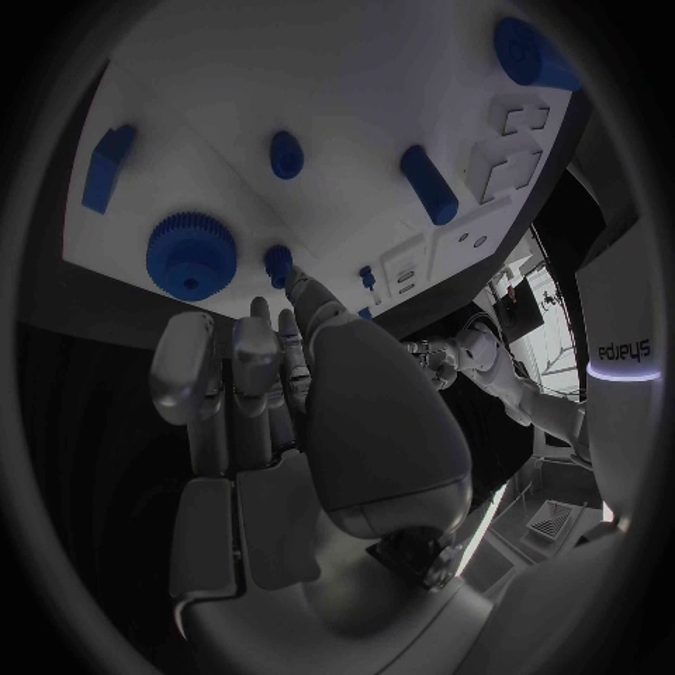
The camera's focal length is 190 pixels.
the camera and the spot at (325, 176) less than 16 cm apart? Yep.
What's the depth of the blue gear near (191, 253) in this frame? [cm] 8.5 cm.
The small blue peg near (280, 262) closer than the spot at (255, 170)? Nope.
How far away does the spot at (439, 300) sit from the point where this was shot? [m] 0.429 m.
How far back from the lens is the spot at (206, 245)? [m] 0.089 m.
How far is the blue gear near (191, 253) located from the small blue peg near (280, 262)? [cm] 6.2 cm.
